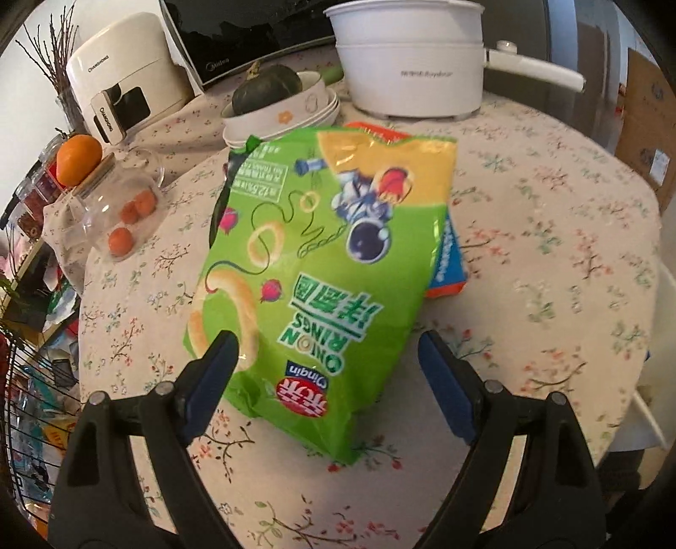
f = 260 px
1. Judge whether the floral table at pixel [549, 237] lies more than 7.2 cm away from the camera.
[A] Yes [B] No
A
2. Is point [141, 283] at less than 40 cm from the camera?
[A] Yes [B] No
A
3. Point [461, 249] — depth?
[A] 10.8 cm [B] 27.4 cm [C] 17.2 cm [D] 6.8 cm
C
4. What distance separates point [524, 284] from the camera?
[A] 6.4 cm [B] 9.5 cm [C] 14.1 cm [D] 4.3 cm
C
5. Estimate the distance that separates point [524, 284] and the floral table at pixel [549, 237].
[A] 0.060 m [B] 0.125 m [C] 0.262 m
A
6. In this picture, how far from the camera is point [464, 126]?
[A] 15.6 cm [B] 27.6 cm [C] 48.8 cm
B
